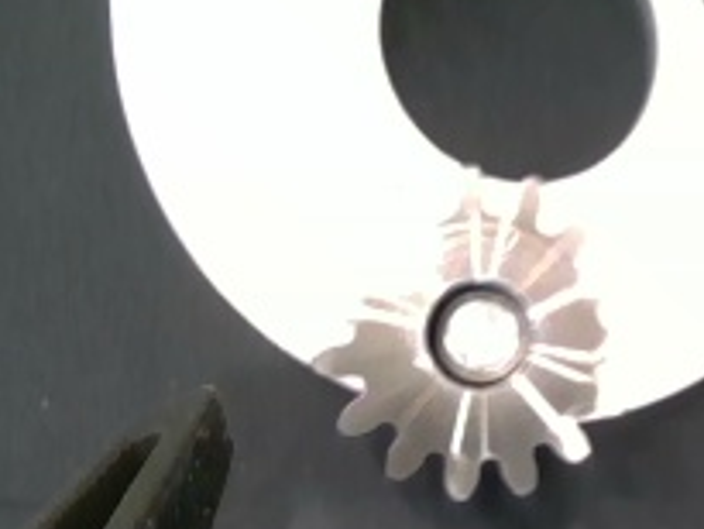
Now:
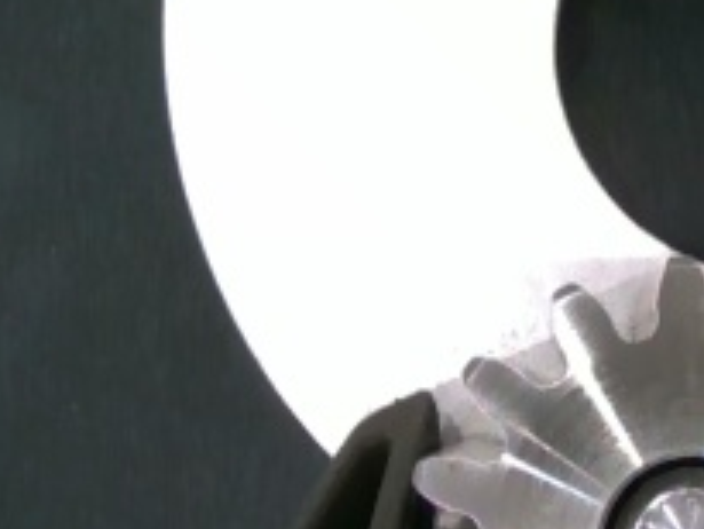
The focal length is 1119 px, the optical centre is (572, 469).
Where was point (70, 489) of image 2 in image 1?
[76, 347]
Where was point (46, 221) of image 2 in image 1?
[44, 164]
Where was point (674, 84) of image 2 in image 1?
[462, 57]
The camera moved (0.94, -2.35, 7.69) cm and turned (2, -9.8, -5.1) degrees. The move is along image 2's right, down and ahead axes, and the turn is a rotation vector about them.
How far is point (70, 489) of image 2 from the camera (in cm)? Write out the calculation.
Match in image 1: (76, 347)
Lens distortion: small
Corrected for the turn = (76, 347) rotated by (-2, 9.8, 5.1) degrees = (302, 359)
Shift in x = 302 - 70 = 232 px
Pixels from centre = 302 - 572 = -270 px
Depth = (focal length · move right - pixels from centre · move ahead) / shift = (1119 · 0.94 - (-270) · 7.69) / 232 = (1051.86 - (-2076.3)) / 232 = 3128.16 / 232 = 13.5 cm
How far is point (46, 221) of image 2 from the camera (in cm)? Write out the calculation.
Match in image 1: (44, 164)
Lens distortion: small
Corrected for the turn = (44, 164) rotated by (-2, 9.8, 5.1) degrees = (291, 188)
Shift in x = 291 - 46 = 245 px
Pixels from centre = 291 - 572 = -281 px
Depth = (focal length · move right - pixels from centre · move ahead) / shift = (1119 · 0.94 - (-281) · 7.69) / 245 = (1051.86 - (-2160.89)) / 245 = 3212.75 / 245 = 13.1 cm
